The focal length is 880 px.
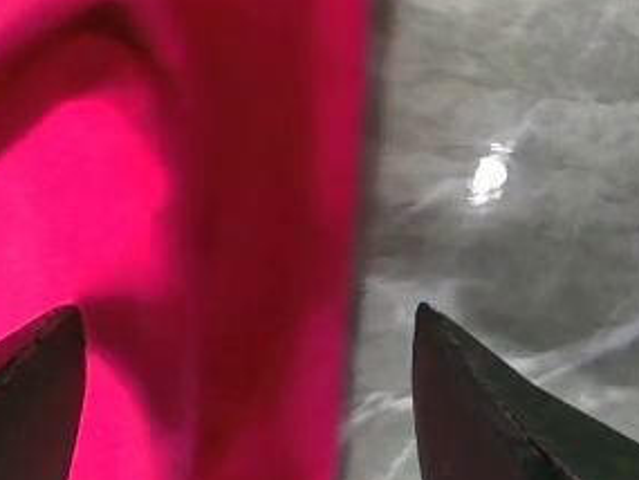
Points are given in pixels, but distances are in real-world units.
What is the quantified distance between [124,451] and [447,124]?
0.272 ft

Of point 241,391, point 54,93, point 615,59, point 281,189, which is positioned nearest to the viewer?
point 54,93

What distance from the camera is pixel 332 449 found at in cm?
17.9

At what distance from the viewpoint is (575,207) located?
0.14 metres

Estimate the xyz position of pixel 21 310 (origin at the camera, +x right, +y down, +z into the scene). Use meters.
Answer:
(-0.056, 0.013, 0.162)

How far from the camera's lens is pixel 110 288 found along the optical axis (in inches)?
5.71

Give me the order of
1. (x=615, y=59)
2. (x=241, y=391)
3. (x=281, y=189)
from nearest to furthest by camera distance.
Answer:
1. (x=615, y=59)
2. (x=281, y=189)
3. (x=241, y=391)

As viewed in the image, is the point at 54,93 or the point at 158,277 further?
the point at 158,277

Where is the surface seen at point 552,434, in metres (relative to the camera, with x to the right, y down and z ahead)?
(0.024, 0.020, 0.093)

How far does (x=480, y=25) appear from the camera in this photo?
0.443ft

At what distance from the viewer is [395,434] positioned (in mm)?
174

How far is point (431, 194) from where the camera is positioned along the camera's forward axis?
150 millimetres

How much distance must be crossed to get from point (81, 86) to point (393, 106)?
0.06 m

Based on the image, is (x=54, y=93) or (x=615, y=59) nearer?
(x=54, y=93)

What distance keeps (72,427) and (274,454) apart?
0.05m

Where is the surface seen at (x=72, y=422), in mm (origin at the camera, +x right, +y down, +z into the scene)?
(-40, 29, 140)

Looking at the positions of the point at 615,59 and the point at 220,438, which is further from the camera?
the point at 220,438

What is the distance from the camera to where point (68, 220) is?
0.471ft

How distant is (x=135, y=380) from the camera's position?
0.499 feet

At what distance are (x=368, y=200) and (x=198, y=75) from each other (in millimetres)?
38

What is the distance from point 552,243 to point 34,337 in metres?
0.08

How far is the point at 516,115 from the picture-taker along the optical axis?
0.14 m

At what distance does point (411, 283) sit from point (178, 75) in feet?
0.20
